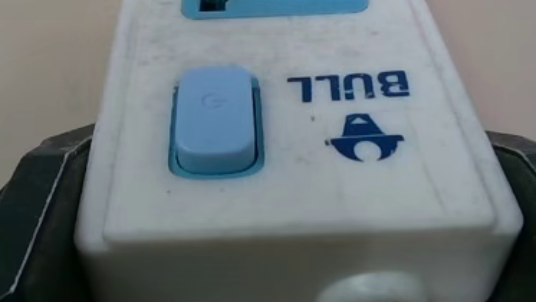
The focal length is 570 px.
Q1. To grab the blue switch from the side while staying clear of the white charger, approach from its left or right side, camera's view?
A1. left

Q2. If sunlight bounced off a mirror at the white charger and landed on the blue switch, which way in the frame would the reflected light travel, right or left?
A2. left

